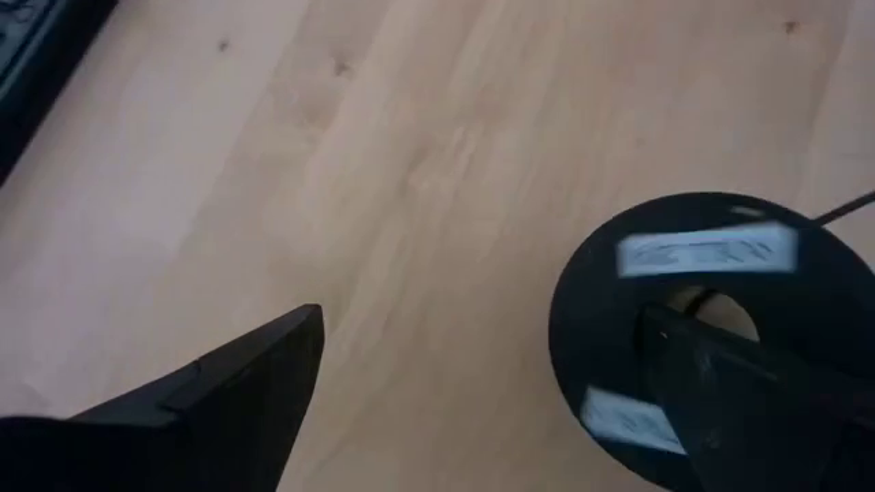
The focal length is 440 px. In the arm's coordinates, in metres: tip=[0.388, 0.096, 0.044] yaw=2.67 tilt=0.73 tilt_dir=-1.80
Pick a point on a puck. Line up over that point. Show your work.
Puck: at (602, 308)
Going straight down, the gripper lands at: (498, 348)
Error right in the picture ≈ 0.029 m
Error up in the picture ≈ 0.004 m
Picture right, in the arm's axes = (cos(yaw), sin(yaw)) = (cos(2.67), sin(2.67)) = (-0.891, 0.454)
Picture up, in the arm's axes = (-sin(yaw), cos(yaw)) = (-0.454, -0.891)
Move = error right * picture right + error up * picture up = 0.029 * (-0.891, 0.454) + 0.004 * (-0.454, -0.891) = (-0.028, 0.010) m
New position = tip + move = (0.388, 0.096) + (-0.028, 0.010) = (0.360, 0.106) m
Length of the move = sqrt((-0.028)^2 + 0.010^2) = 0.030 m
Lined up before moving (within 0.02 m)? 0.030 >= 0.02, so no
